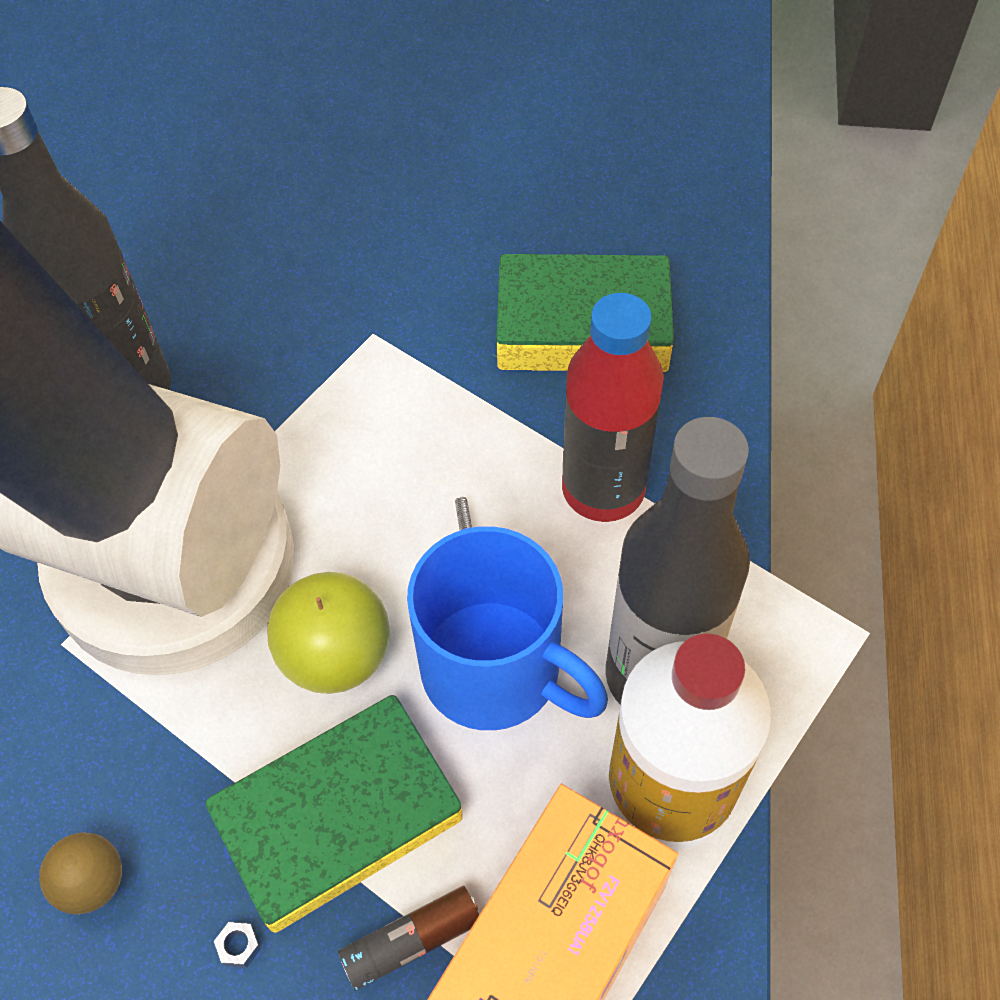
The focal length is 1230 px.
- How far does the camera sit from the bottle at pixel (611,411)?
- ~25.6 in.
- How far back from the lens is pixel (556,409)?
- ~31.2 in.
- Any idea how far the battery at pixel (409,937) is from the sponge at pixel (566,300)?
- ~15.9 in.
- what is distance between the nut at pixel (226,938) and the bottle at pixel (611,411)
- ~13.1 in.
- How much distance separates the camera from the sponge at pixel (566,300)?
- ~31.3 in.
